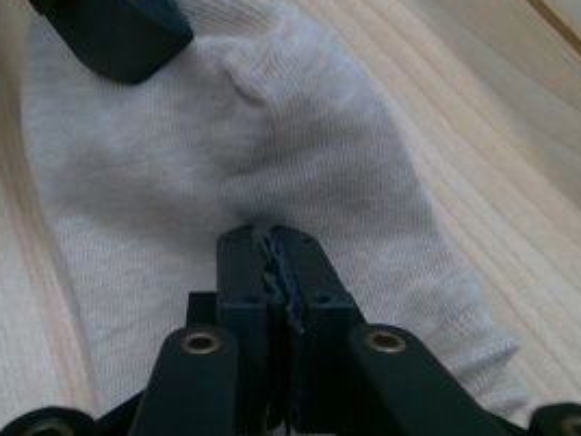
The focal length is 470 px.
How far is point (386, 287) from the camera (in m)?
0.099
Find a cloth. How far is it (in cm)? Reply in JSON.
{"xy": [250, 139], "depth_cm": 8.7}
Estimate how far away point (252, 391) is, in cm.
7.0
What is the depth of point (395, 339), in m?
0.063
